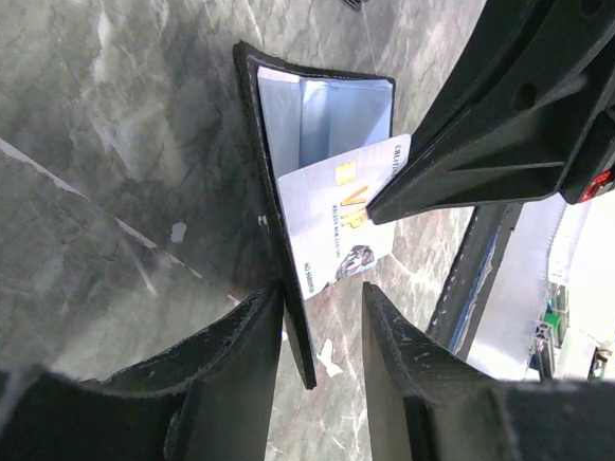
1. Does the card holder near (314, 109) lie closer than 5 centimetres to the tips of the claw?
no
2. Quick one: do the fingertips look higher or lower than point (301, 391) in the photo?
higher
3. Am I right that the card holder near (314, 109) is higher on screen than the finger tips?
yes
